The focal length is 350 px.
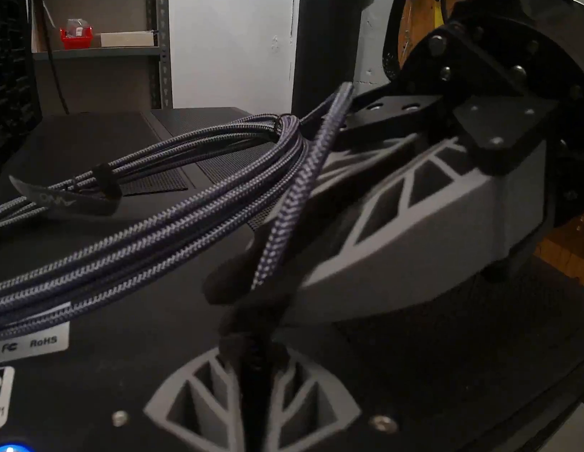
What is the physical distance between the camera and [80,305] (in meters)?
0.10

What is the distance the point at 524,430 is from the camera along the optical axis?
0.11 metres

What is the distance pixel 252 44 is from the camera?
161.9 cm

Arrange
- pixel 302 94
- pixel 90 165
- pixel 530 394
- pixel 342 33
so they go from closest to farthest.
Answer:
pixel 530 394, pixel 90 165, pixel 342 33, pixel 302 94

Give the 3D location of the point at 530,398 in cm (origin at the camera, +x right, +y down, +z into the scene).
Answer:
(8.6, 6.0, 11.3)

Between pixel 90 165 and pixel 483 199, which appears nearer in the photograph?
pixel 483 199

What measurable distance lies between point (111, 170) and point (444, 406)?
0.19 meters

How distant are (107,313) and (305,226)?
9.0 cm

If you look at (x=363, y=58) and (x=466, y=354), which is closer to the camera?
(x=466, y=354)

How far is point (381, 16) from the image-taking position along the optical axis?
1.47m

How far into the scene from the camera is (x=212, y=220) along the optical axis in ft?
0.36

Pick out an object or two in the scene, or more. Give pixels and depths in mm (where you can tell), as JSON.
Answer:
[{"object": "workstation", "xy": [103, 370], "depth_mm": 105}, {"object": "cable", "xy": [103, 246]}]

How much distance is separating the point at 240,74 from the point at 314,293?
69.20 inches

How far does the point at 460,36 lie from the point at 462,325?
0.364 feet

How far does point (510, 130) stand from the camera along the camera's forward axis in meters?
0.08

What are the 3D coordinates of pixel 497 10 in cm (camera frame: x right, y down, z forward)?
(6.5, -6.7, 10.2)

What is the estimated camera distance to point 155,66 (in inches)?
56.36

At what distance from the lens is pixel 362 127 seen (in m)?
0.12
